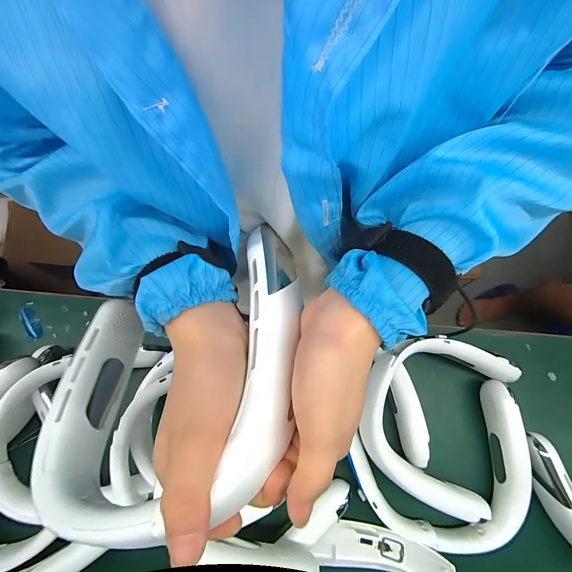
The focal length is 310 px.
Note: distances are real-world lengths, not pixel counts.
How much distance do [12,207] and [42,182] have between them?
1.346 meters

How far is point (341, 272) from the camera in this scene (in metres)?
0.184

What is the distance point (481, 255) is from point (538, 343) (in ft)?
1.446

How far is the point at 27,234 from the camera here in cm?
115.7

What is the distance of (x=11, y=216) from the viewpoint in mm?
1174

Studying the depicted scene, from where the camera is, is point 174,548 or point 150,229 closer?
point 174,548

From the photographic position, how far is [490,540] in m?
0.374

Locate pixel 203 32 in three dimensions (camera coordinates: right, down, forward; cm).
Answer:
(-3.2, -10.0, 12.4)

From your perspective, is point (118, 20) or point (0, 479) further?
point (0, 479)

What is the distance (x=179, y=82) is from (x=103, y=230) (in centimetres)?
11.5

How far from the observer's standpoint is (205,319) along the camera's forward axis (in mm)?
189

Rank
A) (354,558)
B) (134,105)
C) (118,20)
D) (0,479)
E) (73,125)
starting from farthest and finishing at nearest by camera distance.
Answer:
(354,558)
(0,479)
(73,125)
(134,105)
(118,20)

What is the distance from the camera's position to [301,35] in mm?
92

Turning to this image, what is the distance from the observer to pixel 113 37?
0.109 metres

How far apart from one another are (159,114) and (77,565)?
19.72 inches

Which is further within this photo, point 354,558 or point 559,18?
point 354,558

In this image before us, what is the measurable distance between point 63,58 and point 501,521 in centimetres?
57.9

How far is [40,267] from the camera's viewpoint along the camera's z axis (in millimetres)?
1116

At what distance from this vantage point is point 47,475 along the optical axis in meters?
0.194

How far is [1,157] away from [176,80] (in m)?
0.188

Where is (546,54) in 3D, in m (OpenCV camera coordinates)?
(0.117, -0.104, 0.140)

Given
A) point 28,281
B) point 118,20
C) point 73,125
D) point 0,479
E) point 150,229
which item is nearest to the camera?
point 118,20

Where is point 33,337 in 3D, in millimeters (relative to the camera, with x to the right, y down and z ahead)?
(-415, 84, 515)
